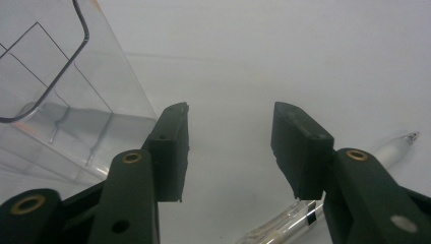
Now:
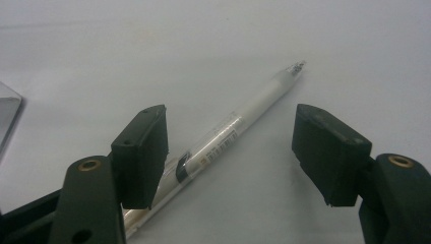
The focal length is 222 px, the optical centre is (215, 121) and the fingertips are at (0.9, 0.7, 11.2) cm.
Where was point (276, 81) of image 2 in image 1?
[393, 147]
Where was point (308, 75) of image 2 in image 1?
[419, 145]
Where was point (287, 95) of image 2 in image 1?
[399, 160]
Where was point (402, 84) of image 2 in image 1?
out of view
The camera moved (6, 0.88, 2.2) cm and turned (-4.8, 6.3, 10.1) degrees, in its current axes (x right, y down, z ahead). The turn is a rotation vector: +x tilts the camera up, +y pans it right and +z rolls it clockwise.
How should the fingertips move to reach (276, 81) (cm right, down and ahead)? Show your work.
In image 1: (393, 147)
Lens distortion: small
Without the rotation = (393, 147) rotated by (4.8, -6.3, -10.1) degrees = (356, 100)
Parallax in x = 356 − 276 = 80 px
Pixels from centre = 356 − 215 = 141 px
Depth = (focal length × move right − pixels from centre × move ahead) / parallax = (222 × 6 − 141 × 2.2) / 80 = (1332 − 310.2) / 80 = 1021.8 / 80 = 12.8 cm
Right of the camera = (x − centre x) × depth / focal length = (276 − 215) × 12.8 / 222 = 3.5 cm
Down from the camera = (y − centre y) × depth / focal length = (81 − 121) × 12.8 / 222 = -2.3 cm
Offset = (right, down, depth) − fingertips = (3.5, -2.3, 12.8) − (0.9, 0.7, 11.2) = (2.6, -3.0, 1.6) cm
Would the fingertips close on that exact spot? no
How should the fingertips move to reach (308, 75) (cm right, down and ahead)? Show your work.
In image 1: (419, 145)
Lens distortion: small
Without the rotation = (419, 145) rotated by (4.8, -6.3, -10.1) degrees = (378, 94)
Parallax in x = 378 − 308 = 70 px
Pixels from centre = 378 − 215 = 163 px
Depth = (focal length × move right − pixels from centre × move ahead) / parallax = (222 × 6 − 163 × 2.2) / 70 = (1332 − 358.6) / 70 = 973.4 / 70 = 13.9 cm
Right of the camera = (x − centre x) × depth / focal length = (308 − 215) × 13.9 / 222 = 5.8 cm
Down from the camera = (y − centre y) × depth / focal length = (75 − 121) × 13.9 / 222 = -2.9 cm
Offset = (right, down, depth) − fingertips = (5.8, -2.9, 13.9) − (0.9, 0.7, 11.2) = (4.9, -3.6, 2.7) cm
Would the fingertips close on that exact spot? no
